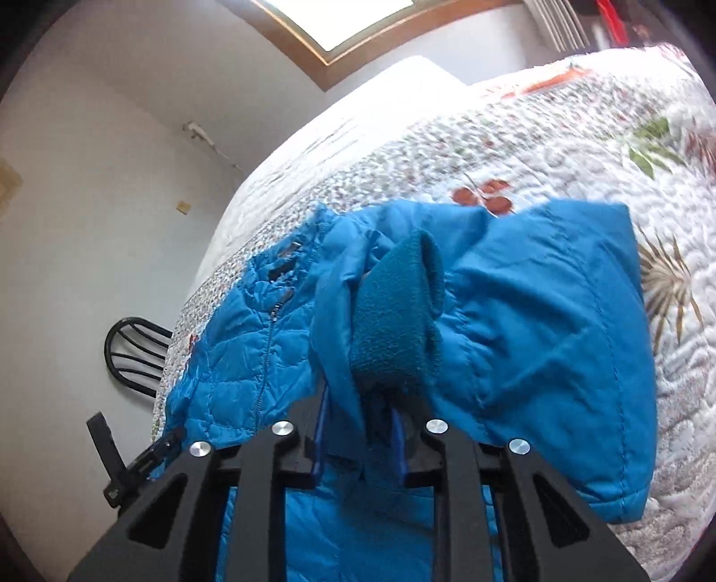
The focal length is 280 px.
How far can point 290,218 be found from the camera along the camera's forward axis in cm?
45.0

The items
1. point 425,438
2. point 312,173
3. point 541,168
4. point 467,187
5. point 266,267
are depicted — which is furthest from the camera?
point 312,173

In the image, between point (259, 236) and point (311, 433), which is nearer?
point (311, 433)

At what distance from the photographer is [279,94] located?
1.280 metres

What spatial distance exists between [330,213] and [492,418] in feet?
0.912

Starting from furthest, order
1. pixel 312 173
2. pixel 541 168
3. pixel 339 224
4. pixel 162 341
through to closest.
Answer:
pixel 162 341
pixel 312 173
pixel 339 224
pixel 541 168

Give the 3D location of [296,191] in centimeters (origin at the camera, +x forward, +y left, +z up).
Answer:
(51.6, 12.4, 23.0)

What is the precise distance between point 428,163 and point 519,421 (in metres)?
0.280

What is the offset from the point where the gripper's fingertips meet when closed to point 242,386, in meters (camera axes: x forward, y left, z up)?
(0.164, 0.136, -0.059)

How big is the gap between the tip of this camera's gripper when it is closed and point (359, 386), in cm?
2.5

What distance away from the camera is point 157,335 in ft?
3.537

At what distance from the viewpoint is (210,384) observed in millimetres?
346

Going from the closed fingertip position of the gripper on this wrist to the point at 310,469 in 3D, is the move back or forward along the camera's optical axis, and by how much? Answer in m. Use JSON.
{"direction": "back", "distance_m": 0.063}

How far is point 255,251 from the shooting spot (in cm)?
49.4

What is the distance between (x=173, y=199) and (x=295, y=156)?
122.3 cm

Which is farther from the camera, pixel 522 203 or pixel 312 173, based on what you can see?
pixel 312 173

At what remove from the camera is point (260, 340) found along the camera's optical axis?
1.023 feet

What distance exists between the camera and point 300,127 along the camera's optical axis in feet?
4.852

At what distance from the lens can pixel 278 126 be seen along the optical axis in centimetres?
145.5

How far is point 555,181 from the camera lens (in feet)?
0.563

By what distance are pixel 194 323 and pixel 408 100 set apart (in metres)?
0.690

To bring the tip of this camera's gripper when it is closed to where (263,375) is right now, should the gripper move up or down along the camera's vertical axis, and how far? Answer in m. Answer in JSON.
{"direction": "down", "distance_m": 0.039}

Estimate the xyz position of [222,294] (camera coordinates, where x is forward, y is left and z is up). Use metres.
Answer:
(0.521, 0.280, 0.022)

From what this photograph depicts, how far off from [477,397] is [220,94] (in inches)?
78.15

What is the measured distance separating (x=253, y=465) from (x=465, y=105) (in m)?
0.453

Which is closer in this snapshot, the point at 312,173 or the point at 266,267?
the point at 266,267

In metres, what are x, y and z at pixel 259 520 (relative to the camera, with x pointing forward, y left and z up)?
(0.044, 0.022, -0.047)
